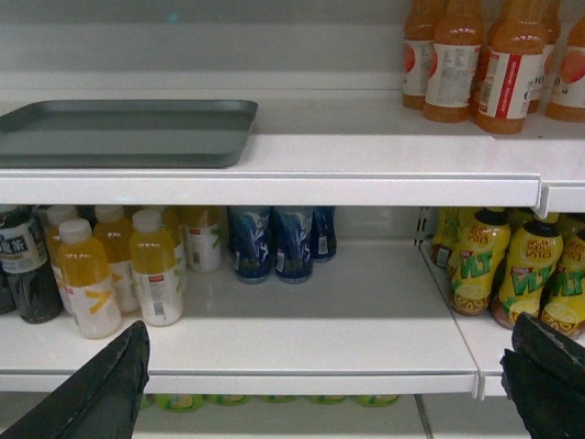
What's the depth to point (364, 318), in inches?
28.7 in
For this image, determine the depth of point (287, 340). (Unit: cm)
68.1 cm
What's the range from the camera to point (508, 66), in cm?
59.0 cm
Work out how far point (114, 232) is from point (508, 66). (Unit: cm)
60.4 cm
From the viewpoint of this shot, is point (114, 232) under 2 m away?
yes
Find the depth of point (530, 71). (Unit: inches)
23.3 in
